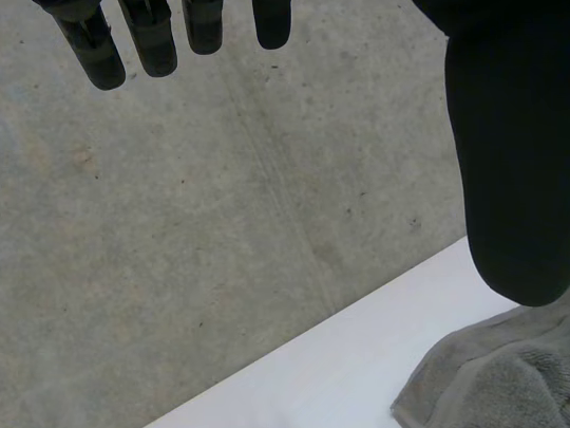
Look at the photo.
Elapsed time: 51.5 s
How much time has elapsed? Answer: 51.5 seconds have elapsed.
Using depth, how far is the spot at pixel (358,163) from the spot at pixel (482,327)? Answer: Straight line: 0.372m.
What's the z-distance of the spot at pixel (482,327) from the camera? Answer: 0.433m from the camera.
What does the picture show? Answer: Black robot fingers hang over a grey concrete-like floor, with a white surface and part of a grey towel at the lower right.
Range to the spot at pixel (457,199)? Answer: Depth: 0.801m.
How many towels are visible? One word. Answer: One
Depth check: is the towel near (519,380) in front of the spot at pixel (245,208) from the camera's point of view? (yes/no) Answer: Yes
